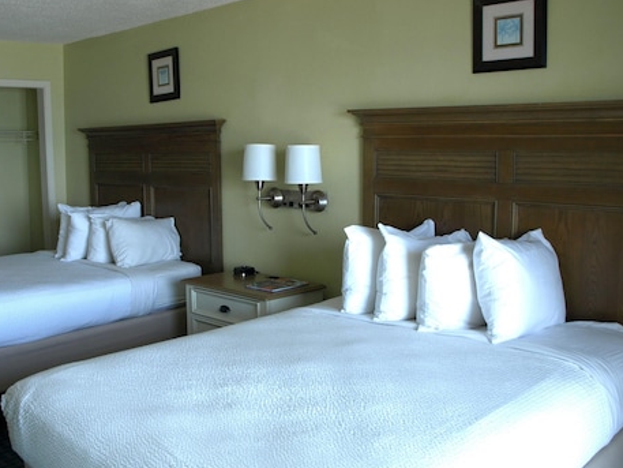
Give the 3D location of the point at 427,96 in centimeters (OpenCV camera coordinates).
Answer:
(51, -61, 326)

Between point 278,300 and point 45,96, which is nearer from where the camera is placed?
point 278,300

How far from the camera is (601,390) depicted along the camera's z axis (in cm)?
221

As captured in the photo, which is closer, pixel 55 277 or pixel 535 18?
pixel 535 18

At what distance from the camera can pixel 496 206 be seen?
302 centimetres

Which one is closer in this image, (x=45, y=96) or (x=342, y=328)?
(x=342, y=328)

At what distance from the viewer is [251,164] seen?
12.2ft

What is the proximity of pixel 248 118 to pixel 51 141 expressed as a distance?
2177 mm

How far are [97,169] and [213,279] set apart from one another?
5.94ft

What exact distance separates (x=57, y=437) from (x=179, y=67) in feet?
9.99

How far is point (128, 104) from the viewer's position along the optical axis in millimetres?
4933

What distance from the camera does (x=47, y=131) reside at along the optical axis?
17.9 feet

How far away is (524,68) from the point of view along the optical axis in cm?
296

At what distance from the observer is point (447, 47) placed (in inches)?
125

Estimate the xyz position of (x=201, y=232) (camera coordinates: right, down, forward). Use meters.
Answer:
(-0.69, -0.01, 4.43)

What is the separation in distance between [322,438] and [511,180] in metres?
1.62

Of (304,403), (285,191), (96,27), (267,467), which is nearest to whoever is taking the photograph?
(267,467)

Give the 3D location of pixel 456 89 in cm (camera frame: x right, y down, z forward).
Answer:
(62, -62, 317)

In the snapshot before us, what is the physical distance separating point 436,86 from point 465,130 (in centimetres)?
27

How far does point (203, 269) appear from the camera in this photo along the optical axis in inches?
175

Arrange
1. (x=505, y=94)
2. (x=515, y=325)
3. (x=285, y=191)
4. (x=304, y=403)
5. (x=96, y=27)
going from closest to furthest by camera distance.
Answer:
1. (x=304, y=403)
2. (x=515, y=325)
3. (x=505, y=94)
4. (x=285, y=191)
5. (x=96, y=27)

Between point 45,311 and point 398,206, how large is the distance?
1.85 metres

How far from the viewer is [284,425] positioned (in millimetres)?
1829
